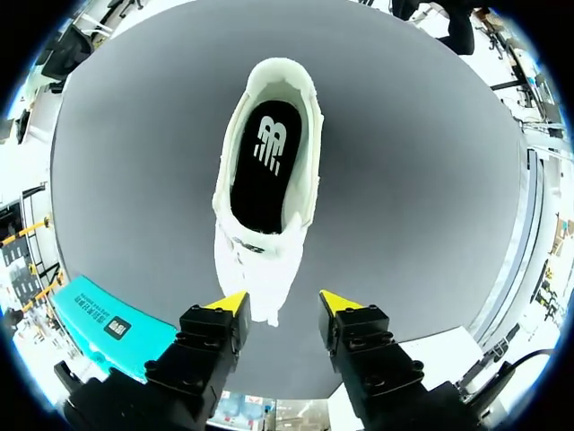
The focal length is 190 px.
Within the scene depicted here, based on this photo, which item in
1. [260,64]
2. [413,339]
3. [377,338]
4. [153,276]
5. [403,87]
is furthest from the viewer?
[413,339]

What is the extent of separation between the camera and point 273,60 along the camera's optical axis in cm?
9.7

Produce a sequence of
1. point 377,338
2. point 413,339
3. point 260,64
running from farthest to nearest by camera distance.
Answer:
1. point 413,339
2. point 260,64
3. point 377,338

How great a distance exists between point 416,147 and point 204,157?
301mm

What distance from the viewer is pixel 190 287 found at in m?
0.275

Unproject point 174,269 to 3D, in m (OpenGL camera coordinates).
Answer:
(-0.183, -0.082, -0.268)

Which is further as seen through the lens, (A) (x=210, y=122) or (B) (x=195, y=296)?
(B) (x=195, y=296)

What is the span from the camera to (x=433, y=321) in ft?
0.978

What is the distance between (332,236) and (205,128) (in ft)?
0.735

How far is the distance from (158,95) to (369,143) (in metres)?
0.326

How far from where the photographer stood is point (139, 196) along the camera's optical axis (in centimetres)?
23.8

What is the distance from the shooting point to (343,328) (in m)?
0.070

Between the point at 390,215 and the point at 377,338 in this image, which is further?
the point at 390,215

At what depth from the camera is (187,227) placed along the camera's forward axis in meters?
0.249

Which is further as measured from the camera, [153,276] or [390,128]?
[153,276]

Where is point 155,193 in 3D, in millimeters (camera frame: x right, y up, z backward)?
(-197, 41, -237)

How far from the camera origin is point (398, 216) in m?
0.241

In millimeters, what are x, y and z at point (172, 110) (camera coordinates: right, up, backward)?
(-165, 160, -207)

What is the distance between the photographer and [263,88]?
0.410 feet

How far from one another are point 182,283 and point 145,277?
0.092m

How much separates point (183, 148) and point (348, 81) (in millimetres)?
245

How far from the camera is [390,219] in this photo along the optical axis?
0.794 ft

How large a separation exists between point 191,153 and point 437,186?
0.372m
